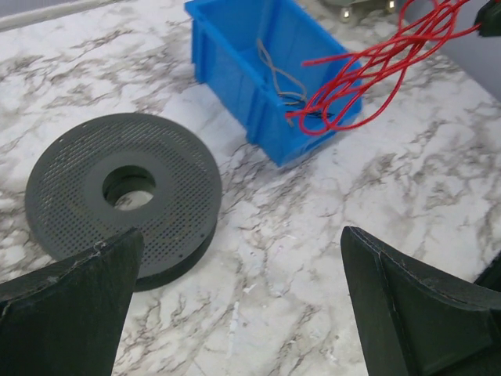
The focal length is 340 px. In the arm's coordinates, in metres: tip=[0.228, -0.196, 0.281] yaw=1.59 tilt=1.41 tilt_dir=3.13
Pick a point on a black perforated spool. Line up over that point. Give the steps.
Black perforated spool: pixel (124, 153)
Where the gripper would land: (206, 328)
Offset right in the image ≈ -0.110 m
Offset up in the image ≈ 0.171 m
Image right, in the arm's axes = (cos(yaw), sin(yaw)) = (cos(1.59), sin(1.59)) = (-0.019, 1.000)
Image up, in the arm's axes = (-sin(yaw), cos(yaw)) = (-1.000, -0.019)
Move = offset right · image right + offset up · image up = -0.110 · (-0.019, 1.000) + 0.171 · (-1.000, -0.019) = (-0.169, -0.113) m
Goal = tip + move = (0.228, -0.196) + (-0.169, -0.113) = (0.059, -0.309) m
Distance to move = √((-0.169)² + (-0.113)²) = 0.203 m
Already lined up (within 0.02 m)? 0.203 ≥ 0.02, so no
